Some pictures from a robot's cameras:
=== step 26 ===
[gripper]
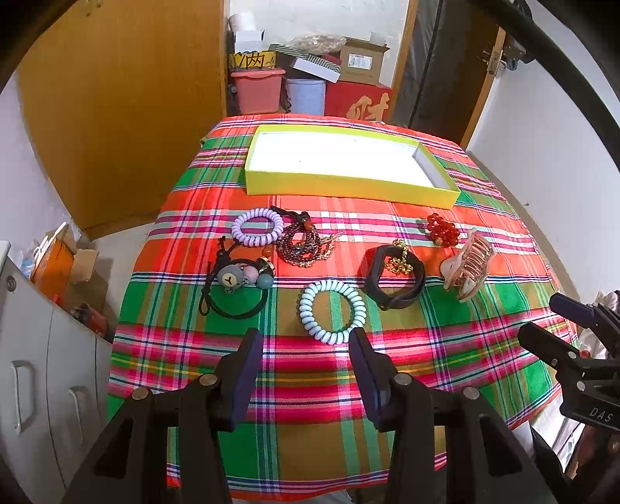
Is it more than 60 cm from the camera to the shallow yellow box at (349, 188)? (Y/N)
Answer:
N.
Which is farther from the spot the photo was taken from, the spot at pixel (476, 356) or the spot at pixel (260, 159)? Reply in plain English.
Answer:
The spot at pixel (260, 159) is further.
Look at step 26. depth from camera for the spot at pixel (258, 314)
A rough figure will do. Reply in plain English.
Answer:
18 cm, roughly.
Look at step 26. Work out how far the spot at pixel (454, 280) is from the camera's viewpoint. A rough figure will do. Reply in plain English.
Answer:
It's about 18 cm away.
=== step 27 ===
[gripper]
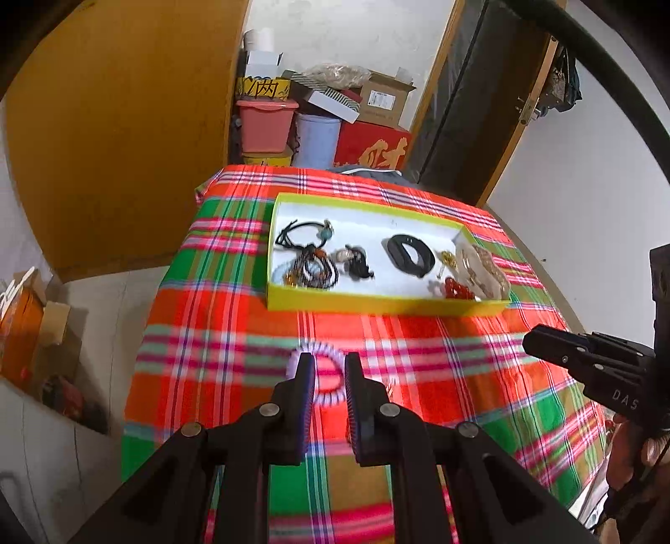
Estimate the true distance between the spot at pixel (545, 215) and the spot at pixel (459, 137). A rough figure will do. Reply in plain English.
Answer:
88 cm or so.
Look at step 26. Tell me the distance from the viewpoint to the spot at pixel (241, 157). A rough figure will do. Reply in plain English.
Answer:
32 cm.
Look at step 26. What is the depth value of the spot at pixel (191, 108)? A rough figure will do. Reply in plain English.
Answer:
The camera is 56 cm from the spot at pixel (191, 108).
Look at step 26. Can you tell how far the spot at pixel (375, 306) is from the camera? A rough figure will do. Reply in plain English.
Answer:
19 cm, roughly.
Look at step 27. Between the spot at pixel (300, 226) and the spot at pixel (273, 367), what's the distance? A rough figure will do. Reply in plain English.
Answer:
Just about 17 cm.
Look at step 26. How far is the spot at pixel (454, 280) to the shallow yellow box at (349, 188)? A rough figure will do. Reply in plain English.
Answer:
Just about 15 cm.
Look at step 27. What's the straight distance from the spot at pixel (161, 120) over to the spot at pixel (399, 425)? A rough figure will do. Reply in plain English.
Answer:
Estimated: 75 cm.
